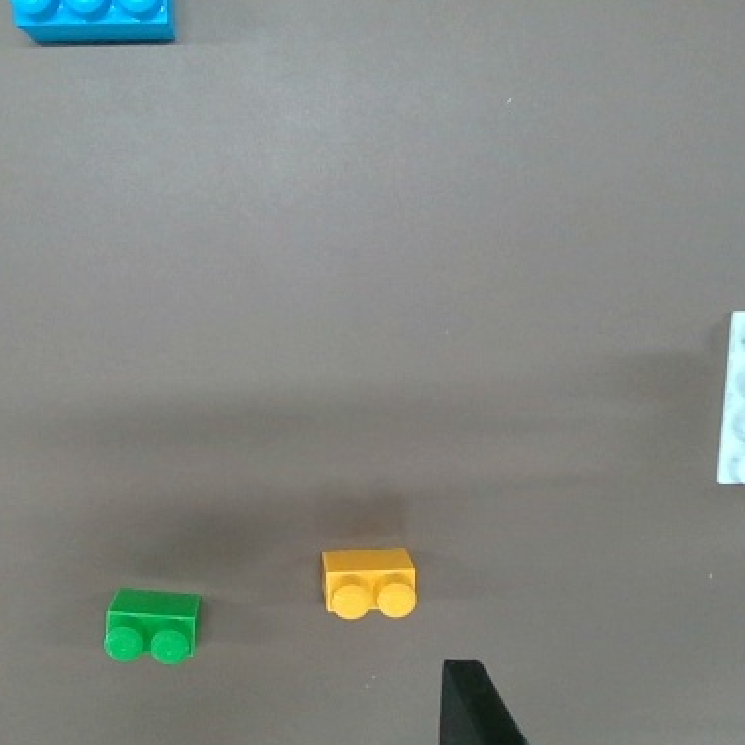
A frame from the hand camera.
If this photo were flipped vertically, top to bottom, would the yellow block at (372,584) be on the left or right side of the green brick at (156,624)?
Right.
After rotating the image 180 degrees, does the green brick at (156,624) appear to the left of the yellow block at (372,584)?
No.
